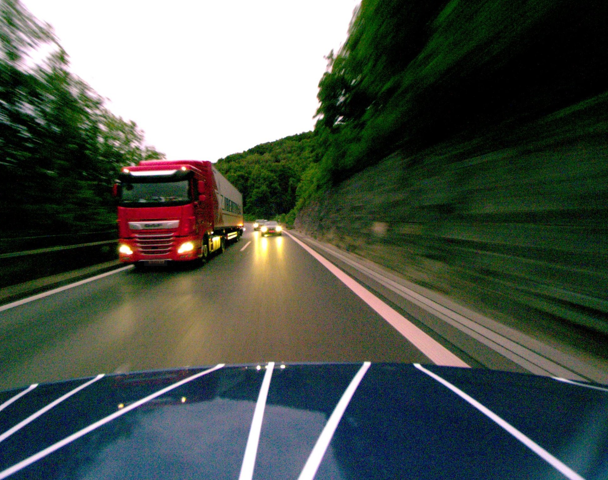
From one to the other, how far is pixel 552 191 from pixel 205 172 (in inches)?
382

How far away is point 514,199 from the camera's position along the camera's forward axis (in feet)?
15.5

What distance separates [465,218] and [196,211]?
722 centimetres

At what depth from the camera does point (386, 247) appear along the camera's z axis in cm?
870

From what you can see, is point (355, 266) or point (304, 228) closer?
point (355, 266)

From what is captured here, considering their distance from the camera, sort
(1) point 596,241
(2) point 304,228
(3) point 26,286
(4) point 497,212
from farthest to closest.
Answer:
(2) point 304,228 > (3) point 26,286 > (4) point 497,212 > (1) point 596,241

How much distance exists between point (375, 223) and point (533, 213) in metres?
5.84

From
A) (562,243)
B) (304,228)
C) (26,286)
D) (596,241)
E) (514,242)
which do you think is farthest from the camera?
(304,228)

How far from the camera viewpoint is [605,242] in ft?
11.2

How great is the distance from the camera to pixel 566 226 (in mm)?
3829

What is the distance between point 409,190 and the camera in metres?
8.43

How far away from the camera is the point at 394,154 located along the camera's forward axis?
11.0 metres

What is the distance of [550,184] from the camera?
4200 millimetres

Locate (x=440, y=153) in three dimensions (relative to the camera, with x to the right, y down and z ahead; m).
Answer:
(3.49, -2.29, 7.74)

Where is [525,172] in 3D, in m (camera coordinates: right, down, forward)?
(3.32, -1.04, 4.69)

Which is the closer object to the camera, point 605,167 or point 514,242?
point 605,167

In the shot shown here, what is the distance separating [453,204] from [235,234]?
14634 millimetres

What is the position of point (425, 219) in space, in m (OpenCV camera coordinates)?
(2.80, -0.50, 7.05)

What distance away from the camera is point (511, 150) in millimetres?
5092

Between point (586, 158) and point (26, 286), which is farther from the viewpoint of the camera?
point (26, 286)

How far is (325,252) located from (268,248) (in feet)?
12.3

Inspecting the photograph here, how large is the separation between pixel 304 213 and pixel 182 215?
82.2 ft

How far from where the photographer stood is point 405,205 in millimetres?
8401
